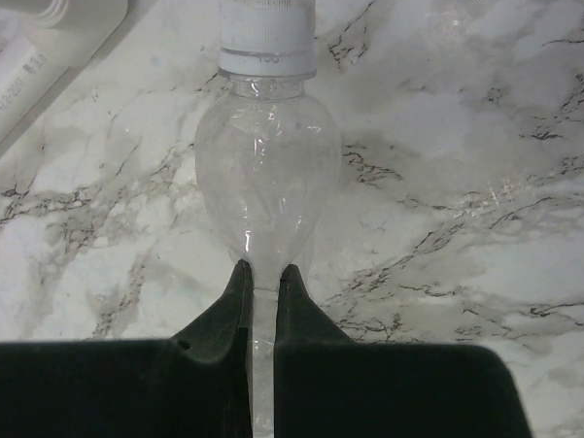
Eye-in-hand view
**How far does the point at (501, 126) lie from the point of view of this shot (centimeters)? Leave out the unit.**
17.5

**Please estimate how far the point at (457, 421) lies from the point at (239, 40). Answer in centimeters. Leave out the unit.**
9.3

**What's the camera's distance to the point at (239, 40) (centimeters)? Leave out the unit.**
9.5

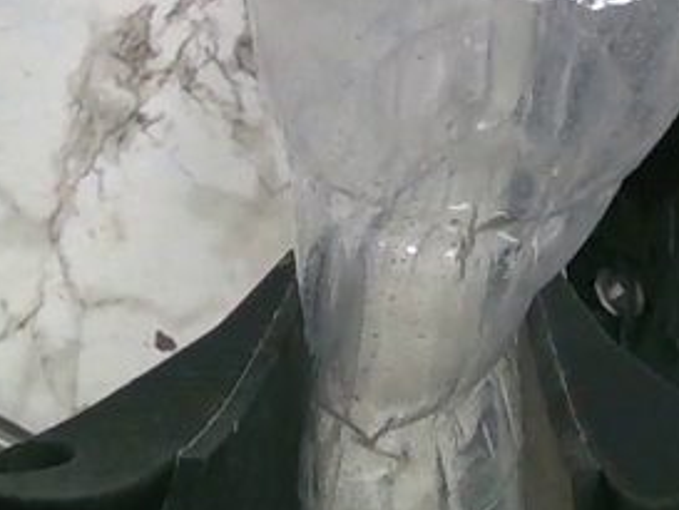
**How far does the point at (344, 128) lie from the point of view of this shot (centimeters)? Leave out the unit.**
10.3

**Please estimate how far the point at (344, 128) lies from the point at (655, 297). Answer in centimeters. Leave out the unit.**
44.8

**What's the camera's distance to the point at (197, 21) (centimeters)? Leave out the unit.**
48.1

